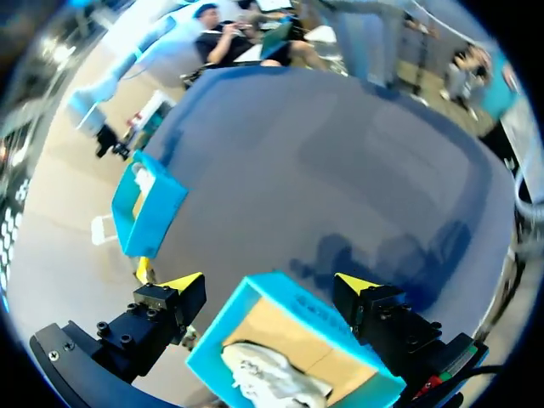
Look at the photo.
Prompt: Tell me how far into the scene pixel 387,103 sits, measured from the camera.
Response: around 38.0 cm

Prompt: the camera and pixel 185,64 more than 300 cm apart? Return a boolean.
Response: false

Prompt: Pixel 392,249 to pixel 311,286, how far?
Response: around 19.1 cm

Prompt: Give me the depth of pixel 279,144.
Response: around 47.8 cm

